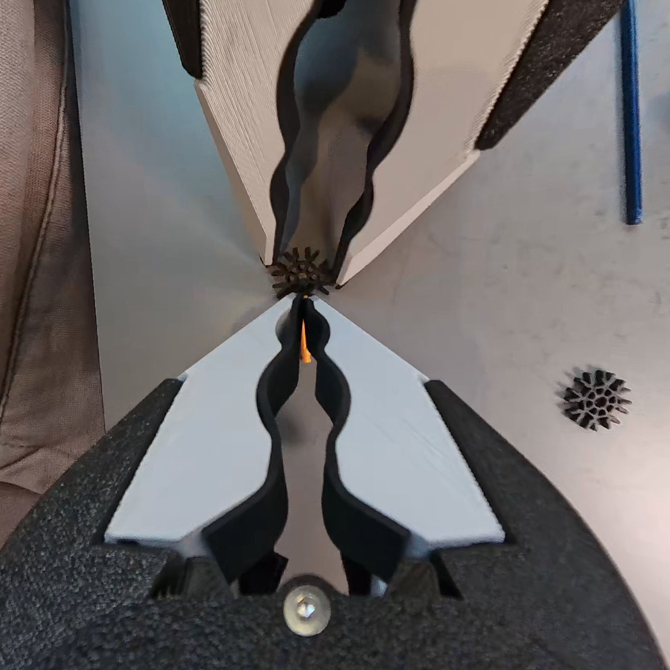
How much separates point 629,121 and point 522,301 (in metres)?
0.07

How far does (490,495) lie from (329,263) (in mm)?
104

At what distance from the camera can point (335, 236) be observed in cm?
15.6

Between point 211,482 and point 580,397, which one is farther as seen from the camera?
point 580,397

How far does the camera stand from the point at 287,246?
15.5 centimetres

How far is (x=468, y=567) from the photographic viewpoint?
0.06 metres

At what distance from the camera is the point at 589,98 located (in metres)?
0.15

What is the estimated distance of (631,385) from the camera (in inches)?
6.52

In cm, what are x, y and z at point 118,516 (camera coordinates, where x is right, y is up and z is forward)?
(-3.5, -2.9, 6.4)

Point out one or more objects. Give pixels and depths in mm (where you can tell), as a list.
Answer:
- orange peg (304, 349)
- tabletop (480, 306): 160 mm

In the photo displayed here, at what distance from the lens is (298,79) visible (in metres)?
0.15

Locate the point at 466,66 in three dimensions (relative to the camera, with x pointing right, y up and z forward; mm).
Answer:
(27, 56, 90)

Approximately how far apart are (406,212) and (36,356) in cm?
15.5

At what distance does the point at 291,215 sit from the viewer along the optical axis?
0.506ft

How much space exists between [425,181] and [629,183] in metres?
0.09

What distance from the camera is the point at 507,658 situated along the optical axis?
4.8cm
